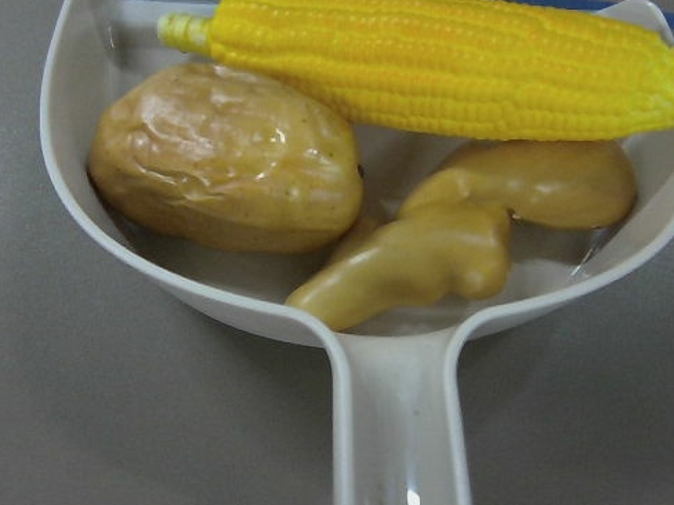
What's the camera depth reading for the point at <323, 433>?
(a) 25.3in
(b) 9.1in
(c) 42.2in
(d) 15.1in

b

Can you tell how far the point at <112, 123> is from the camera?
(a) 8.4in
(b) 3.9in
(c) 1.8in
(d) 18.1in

a

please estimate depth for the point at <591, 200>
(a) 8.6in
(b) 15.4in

a

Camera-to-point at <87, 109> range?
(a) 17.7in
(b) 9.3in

b

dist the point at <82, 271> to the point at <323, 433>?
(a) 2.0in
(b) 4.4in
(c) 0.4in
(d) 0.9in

b

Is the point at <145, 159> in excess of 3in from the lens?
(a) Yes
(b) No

a

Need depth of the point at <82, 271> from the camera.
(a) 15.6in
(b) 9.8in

b

